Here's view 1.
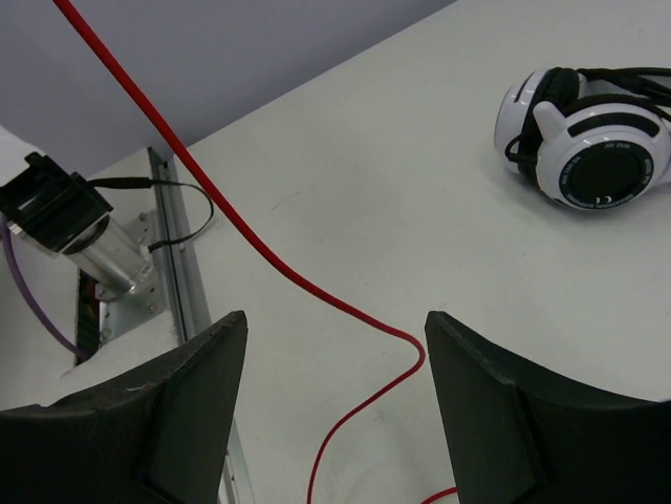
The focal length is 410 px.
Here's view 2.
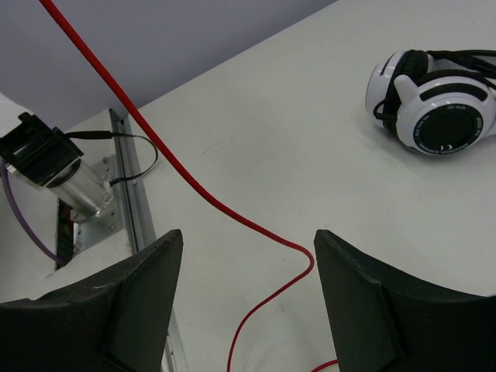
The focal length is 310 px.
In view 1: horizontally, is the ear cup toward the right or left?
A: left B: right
B
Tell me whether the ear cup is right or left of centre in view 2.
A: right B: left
A
